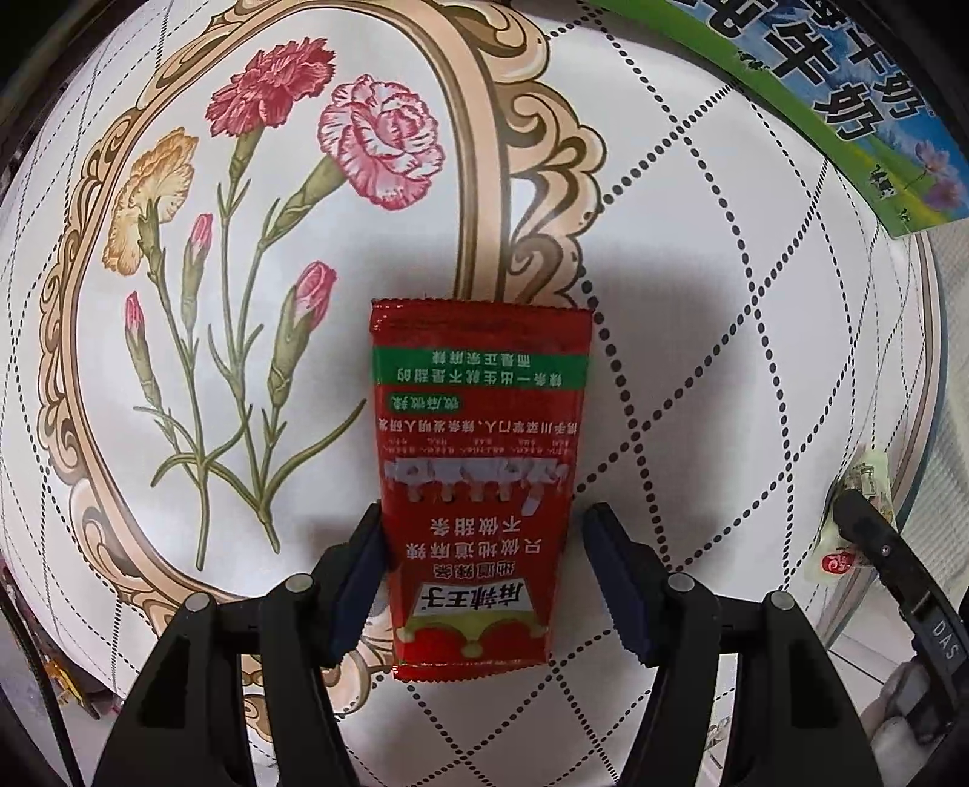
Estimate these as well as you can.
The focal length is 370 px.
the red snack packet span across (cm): 5.0
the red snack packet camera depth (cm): 8.8
